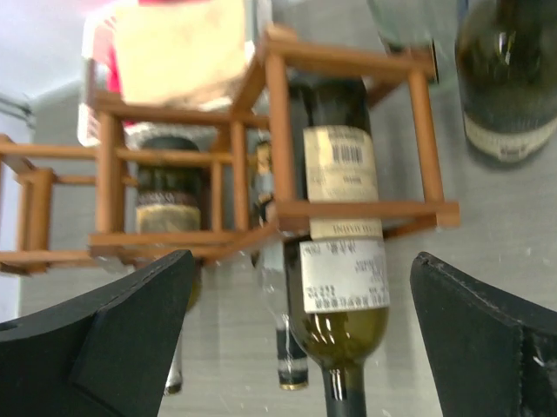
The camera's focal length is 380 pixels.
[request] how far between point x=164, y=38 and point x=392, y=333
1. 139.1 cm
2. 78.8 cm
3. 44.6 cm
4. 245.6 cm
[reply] 3
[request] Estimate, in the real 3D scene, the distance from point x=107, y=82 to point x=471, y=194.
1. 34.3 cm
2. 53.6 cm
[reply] 2
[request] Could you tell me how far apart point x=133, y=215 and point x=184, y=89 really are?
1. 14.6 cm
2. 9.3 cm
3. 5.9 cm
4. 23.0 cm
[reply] 4
